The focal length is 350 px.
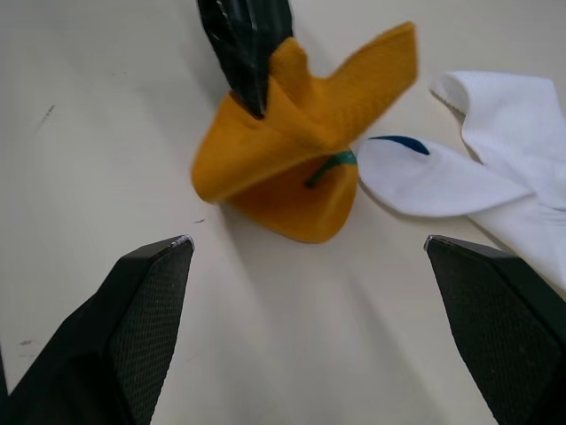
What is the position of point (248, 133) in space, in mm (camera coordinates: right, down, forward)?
(-13, -30, 134)

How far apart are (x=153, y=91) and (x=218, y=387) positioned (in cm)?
18.1

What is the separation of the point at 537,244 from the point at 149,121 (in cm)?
26.6

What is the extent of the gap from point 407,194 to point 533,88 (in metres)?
0.157

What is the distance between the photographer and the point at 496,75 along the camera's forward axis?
273 mm

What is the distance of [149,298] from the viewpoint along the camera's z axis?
72 millimetres

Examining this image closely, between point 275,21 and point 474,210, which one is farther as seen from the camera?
point 474,210

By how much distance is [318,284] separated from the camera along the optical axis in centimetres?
19.4

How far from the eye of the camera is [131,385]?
0.063m

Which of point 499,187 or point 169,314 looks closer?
point 169,314

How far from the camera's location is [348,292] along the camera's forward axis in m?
0.197

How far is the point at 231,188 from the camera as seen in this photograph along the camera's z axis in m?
0.143

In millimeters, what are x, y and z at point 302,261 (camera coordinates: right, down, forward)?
(11, 28, 197)

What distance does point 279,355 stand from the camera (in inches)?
6.79

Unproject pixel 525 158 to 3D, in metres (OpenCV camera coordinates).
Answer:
(0.184, -0.041, 0.261)

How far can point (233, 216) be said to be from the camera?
198 mm

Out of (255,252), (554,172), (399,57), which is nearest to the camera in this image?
(399,57)

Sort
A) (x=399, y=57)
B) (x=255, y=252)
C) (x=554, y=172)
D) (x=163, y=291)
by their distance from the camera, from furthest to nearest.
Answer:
(x=554, y=172) > (x=255, y=252) > (x=399, y=57) > (x=163, y=291)

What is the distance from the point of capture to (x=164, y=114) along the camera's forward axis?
0.724 feet

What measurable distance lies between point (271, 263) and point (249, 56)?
0.109 metres

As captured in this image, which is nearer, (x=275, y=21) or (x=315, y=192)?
(x=275, y=21)

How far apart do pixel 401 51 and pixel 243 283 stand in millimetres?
128

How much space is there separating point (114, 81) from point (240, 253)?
141 mm
